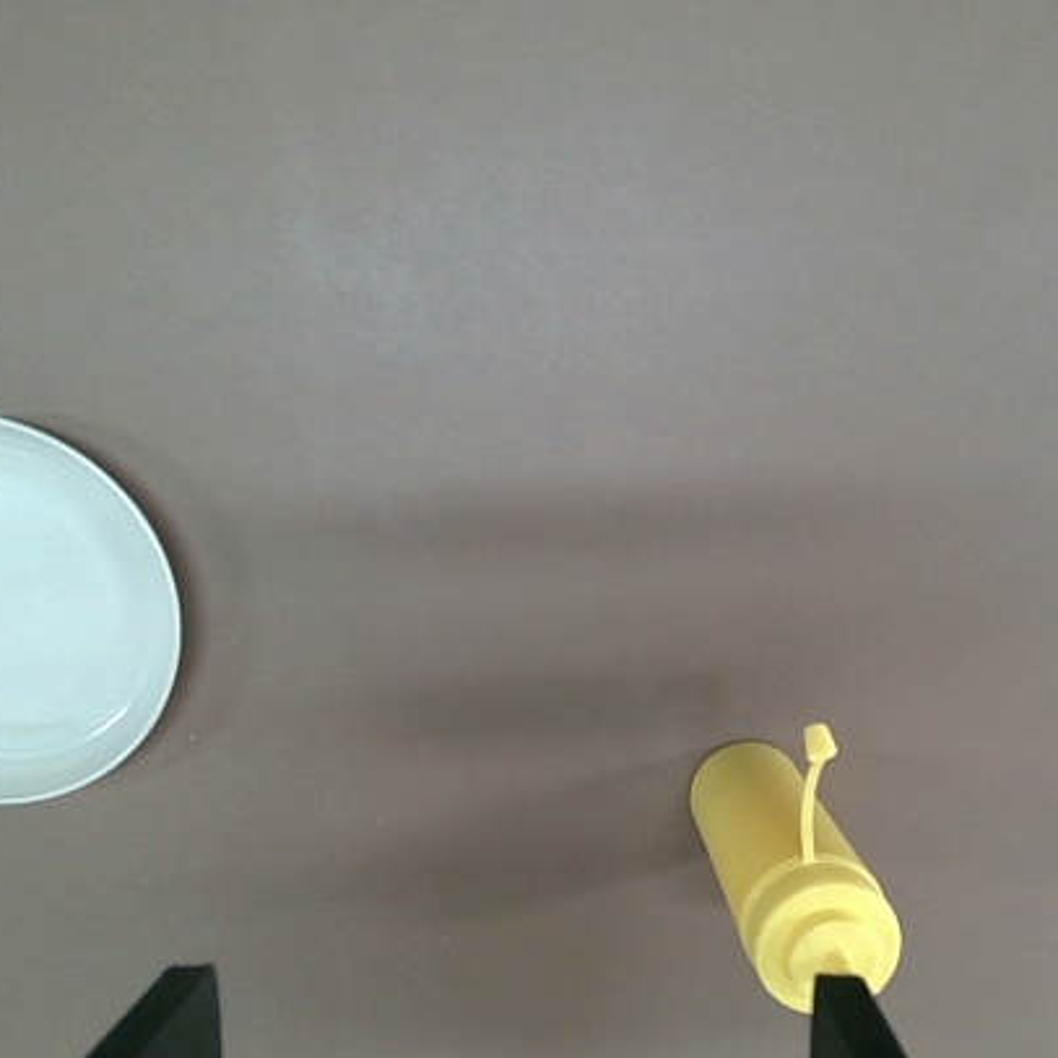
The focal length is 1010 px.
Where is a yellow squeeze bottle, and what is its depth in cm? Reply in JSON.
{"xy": [812, 916], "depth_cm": 40.5}
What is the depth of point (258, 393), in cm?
49.9
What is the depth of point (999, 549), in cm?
54.6
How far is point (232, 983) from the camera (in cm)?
57.7
